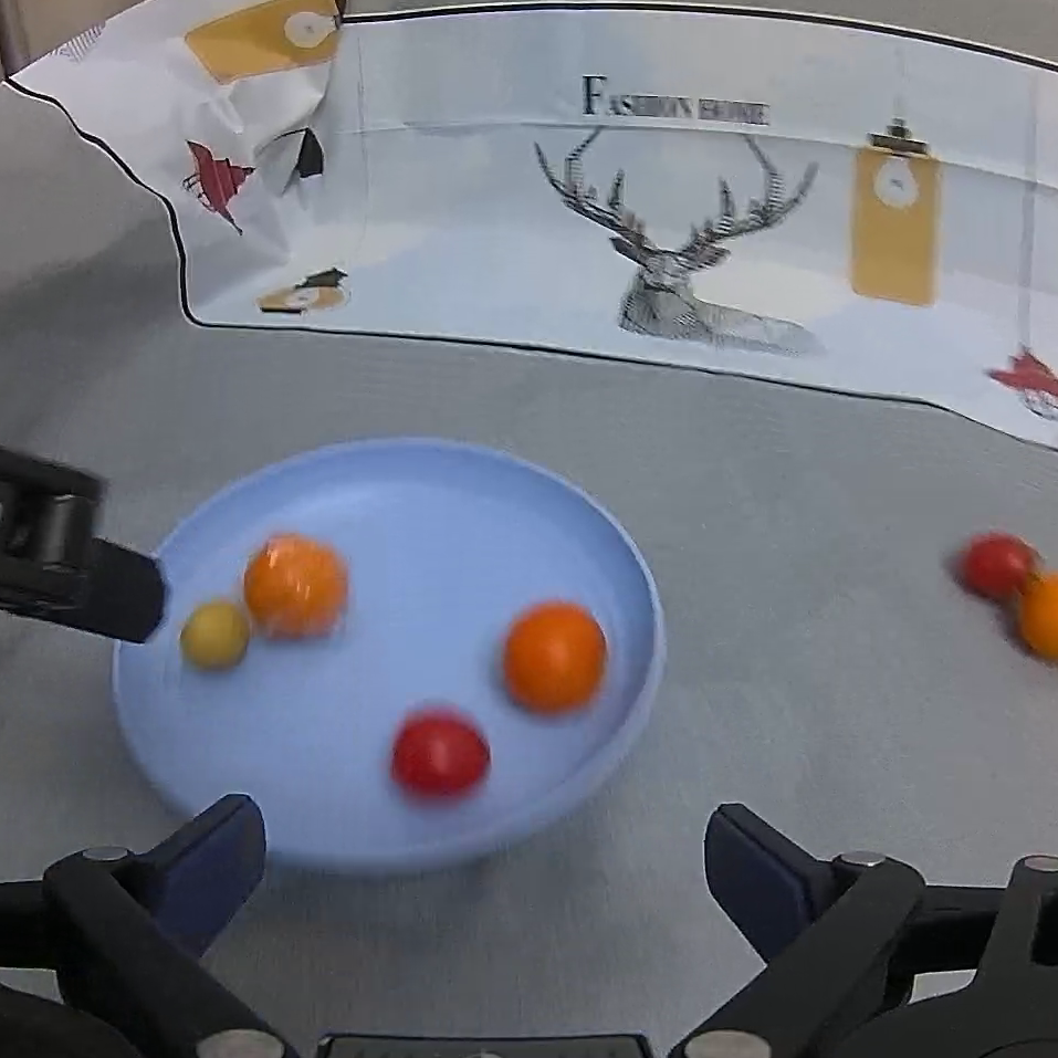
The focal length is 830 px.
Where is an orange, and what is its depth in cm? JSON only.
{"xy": [552, 663], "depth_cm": 26.8}
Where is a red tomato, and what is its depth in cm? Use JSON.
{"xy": [441, 754], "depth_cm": 25.2}
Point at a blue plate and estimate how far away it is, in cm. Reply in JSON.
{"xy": [448, 534], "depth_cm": 33.7}
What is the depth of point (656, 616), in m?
0.283
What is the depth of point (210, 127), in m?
0.459
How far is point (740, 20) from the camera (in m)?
0.422
